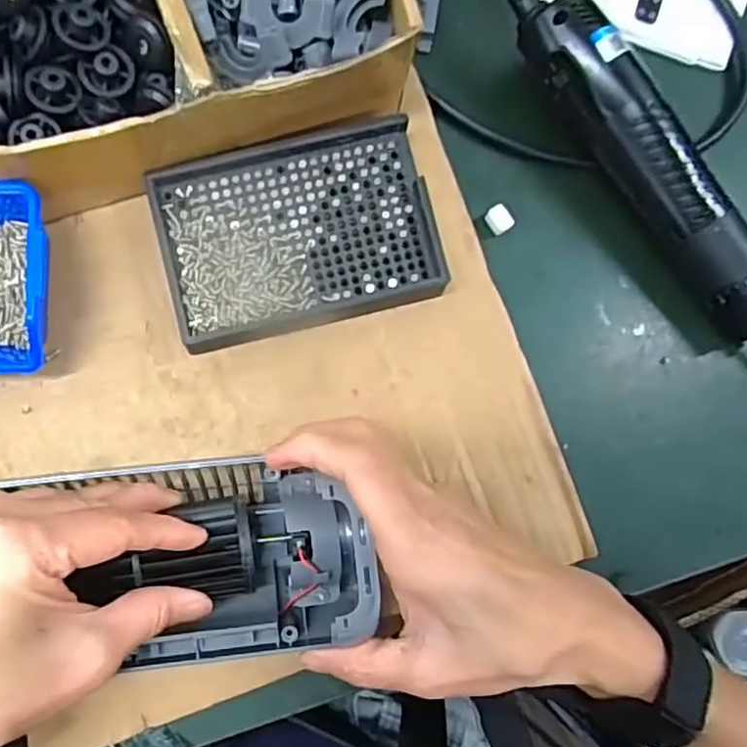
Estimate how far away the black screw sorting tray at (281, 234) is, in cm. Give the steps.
Opposite edges: (165, 264), (430, 201)
Real span ≈ 13.9 cm
Apparent span = √((430 − 165)² + (264 − 201)²) = 272 px
Focal length ≈ 650 px
Distance = focal length × real span ÷ apparent span = 650 × 13.9 ÷ 272 = 33.2 cm
